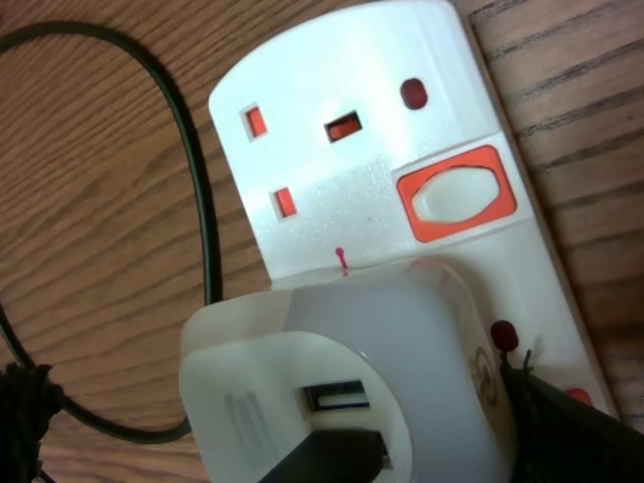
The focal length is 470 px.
the small red light at (412, 87) along-axis offset from the fingertips: 1.2 inches
the small red light at (412, 87) vertical offset from gripper line, gripper frame: up: 2.2 inches
the small red light at (412, 87) offset left or right of the gripper: right: 1.2 inches
